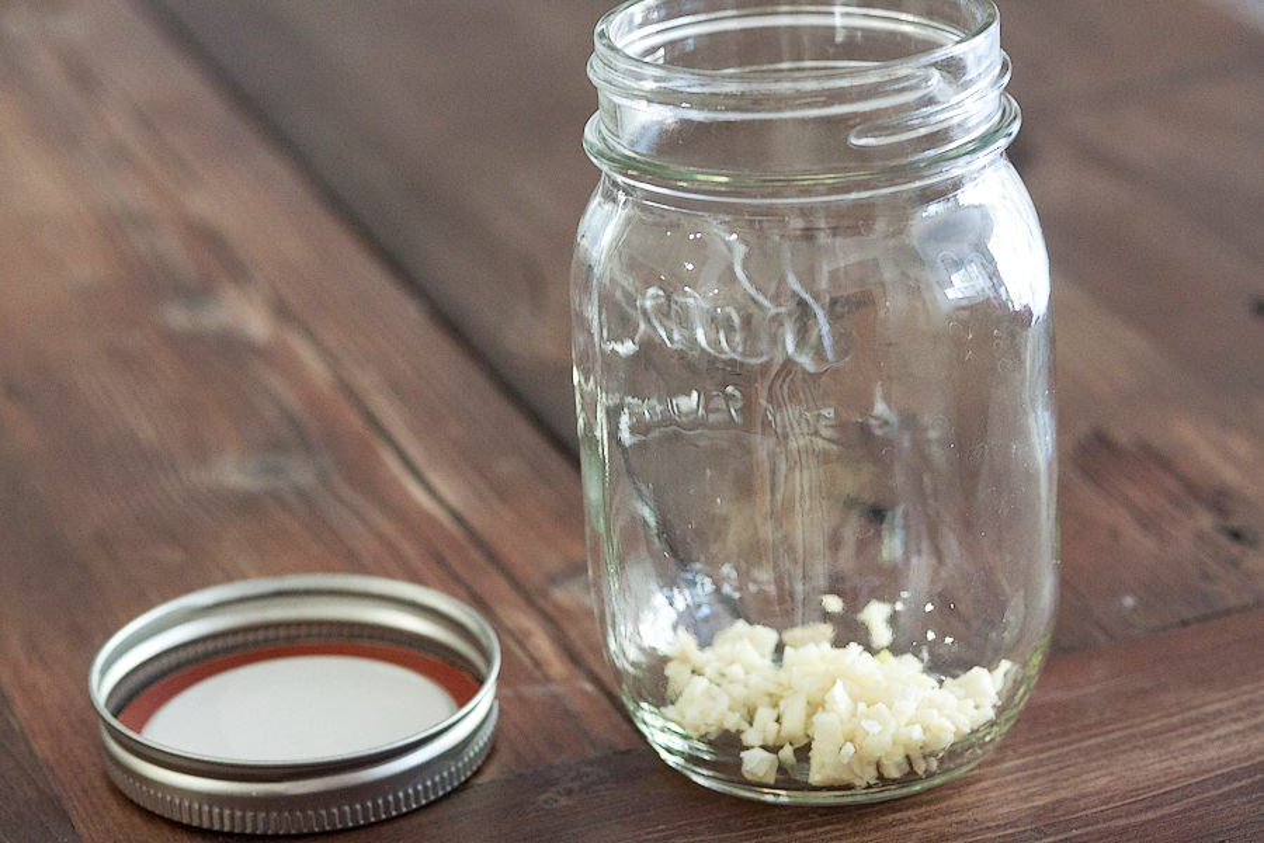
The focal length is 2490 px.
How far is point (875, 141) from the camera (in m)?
0.398
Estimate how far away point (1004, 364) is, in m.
0.423
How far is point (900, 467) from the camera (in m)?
0.427
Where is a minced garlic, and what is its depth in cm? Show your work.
Location: (823, 703)
Endpoints: (669, 683), (989, 720)
Apparent span = √((989 − 669)² + (720 − 683)²) = 322 px
Physical span ≈ 5.4 cm
Depth = focal length × physical span / apparent span = 2490 × 5.4 / 322 = 41.8 cm
